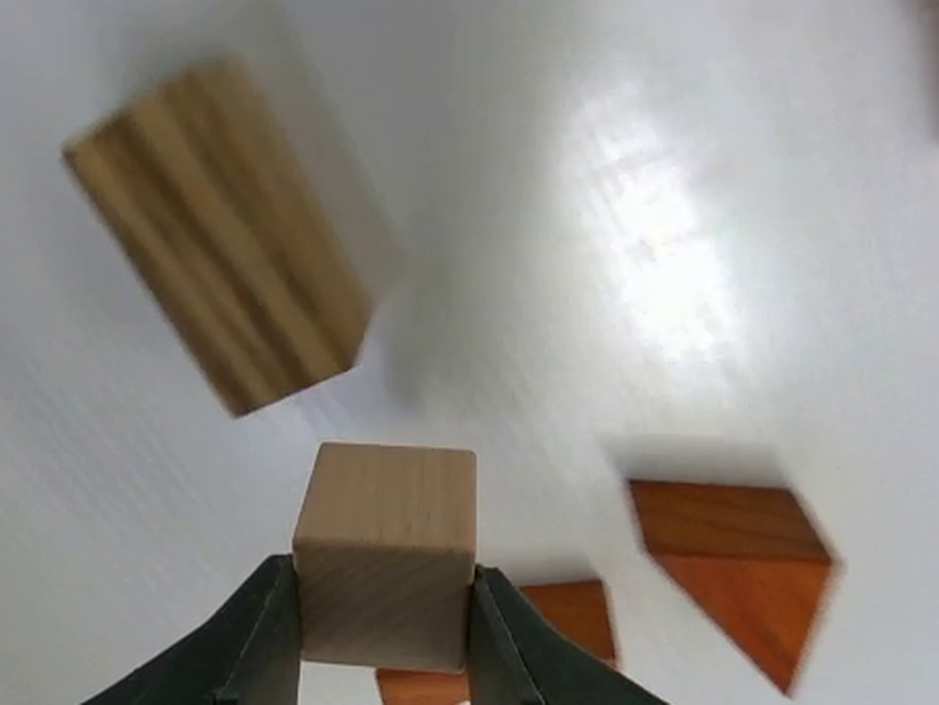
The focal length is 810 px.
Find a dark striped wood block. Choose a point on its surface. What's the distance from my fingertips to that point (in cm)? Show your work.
Where the fingertips would meet: pixel (379, 581), depth ≈ 14.9 cm
Dark striped wood block: pixel (196, 181), depth ≈ 14.0 cm
Ahead = object depth - fingertip depth = 14.0 - 14.9 = -0.9 cm
Right of the fingertips ≈ -3.2 cm
Down from the fingertips ≈ -7.1 cm
Straight-line distance = √(ahead² + right² + down²) = √((-0.9)² + (-3.2)² + (-7.1)²) = 7.8 cm
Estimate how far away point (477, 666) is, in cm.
12.2
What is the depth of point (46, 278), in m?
0.184
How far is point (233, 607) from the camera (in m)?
0.114
